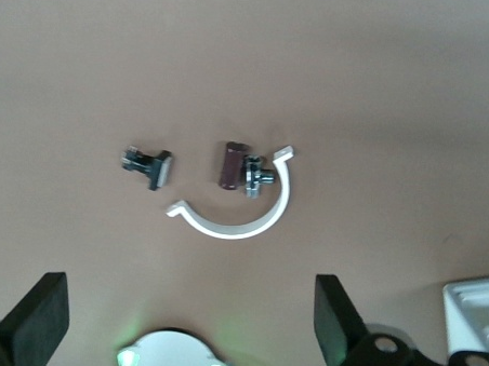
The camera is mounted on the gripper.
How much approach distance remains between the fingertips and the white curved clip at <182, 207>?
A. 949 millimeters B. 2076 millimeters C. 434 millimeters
C
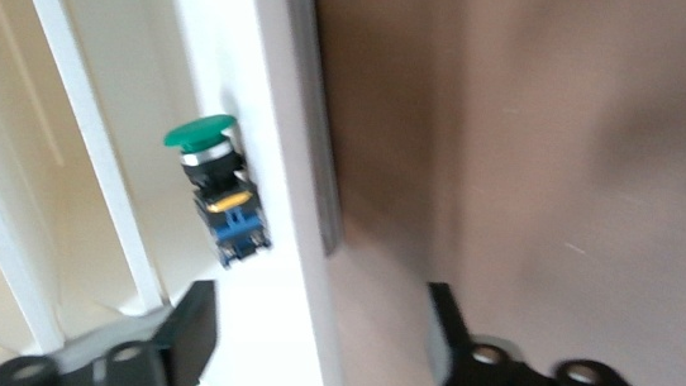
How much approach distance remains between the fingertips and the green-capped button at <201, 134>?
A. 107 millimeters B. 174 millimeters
A
